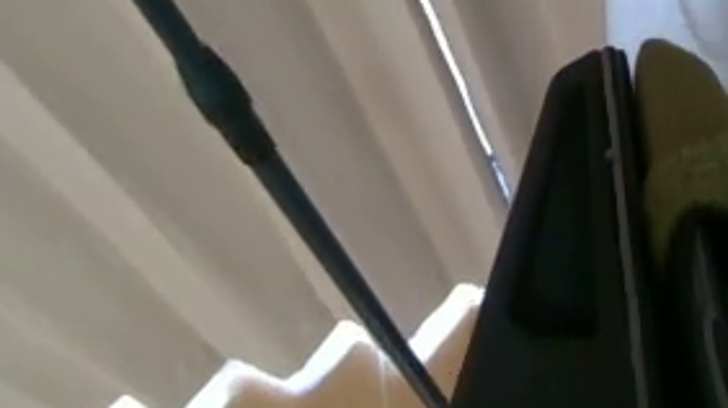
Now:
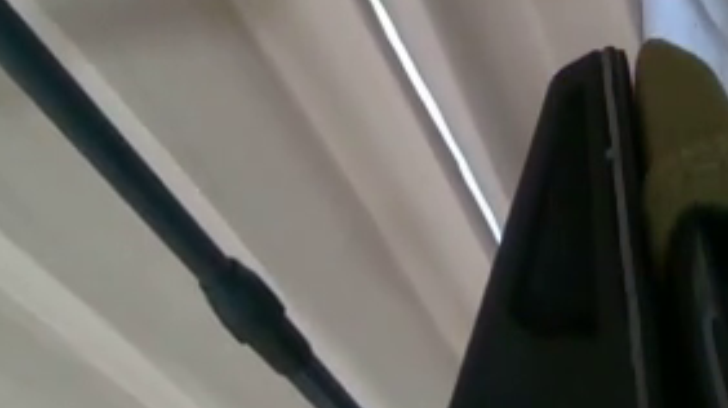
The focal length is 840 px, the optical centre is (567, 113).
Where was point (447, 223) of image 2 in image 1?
[421, 92]
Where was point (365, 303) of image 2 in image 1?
[341, 168]
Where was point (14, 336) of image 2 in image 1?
[10, 173]
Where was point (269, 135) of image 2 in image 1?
out of view
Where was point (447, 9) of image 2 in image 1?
out of view
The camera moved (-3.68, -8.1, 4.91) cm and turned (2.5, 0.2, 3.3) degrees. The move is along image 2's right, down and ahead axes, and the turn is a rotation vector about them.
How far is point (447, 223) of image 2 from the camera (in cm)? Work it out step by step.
Same point in image 1: (421, 92)
Lens distortion: small
Without the rotation = (421, 92) rotated by (-2.5, -0.2, -3.3) degrees = (418, 137)
Parallax in y = 137 - 223 = -86 px
Pixels from centre = 137 - 113 = 24 px
Depth = (focal length * move down - pixels from centre * move ahead) / parallax = (840 * (-8.1) - 24 * 4.91) / (-86) = (-6804 - 117.84) / (-86) = -6921.84 / (-86) = 80.5 cm
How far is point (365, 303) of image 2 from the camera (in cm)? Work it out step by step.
Same point in image 1: (341, 168)
Lens distortion: small
Without the rotation = (341, 168) rotated by (-2.5, -0.2, -3.3) degrees = (342, 218)
Parallax in y = 218 - 303 = -85 px
Pixels from centre = 218 - 113 = 105 px
Depth = (focal length * move down - pixels from centre * move ahead) / parallax = (840 * (-8.1) - 105 * 4.91) / (-85) = (-6804 - 515.55) / (-85) = -7319.55 / (-85) = 86.1 cm
